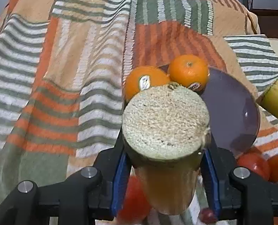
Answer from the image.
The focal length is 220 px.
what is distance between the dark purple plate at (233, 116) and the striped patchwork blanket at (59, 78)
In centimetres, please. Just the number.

26.9

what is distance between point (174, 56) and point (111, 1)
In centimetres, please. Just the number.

23.1

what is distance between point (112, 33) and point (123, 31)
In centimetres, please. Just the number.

2.9

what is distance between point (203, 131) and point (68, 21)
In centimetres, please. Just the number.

42.4

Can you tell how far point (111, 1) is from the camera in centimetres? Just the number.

47.3

